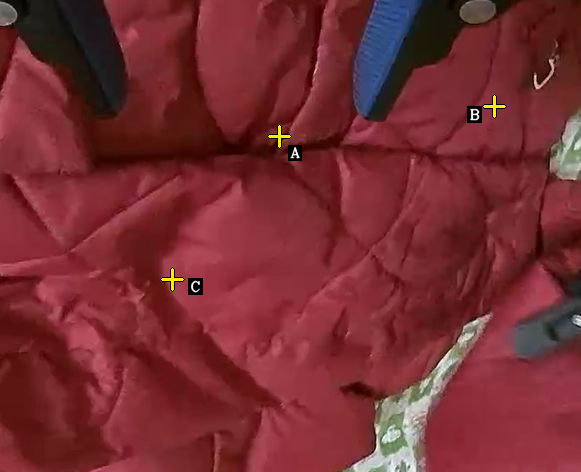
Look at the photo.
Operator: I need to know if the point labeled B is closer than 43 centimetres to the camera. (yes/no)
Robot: Yes.
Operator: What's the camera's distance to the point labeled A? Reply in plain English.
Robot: Measured from the camera, the point labeled A is 23.3 centimetres away.
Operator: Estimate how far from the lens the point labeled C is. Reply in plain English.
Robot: The distance between the lens and the point labeled C is 22.4 centimetres.
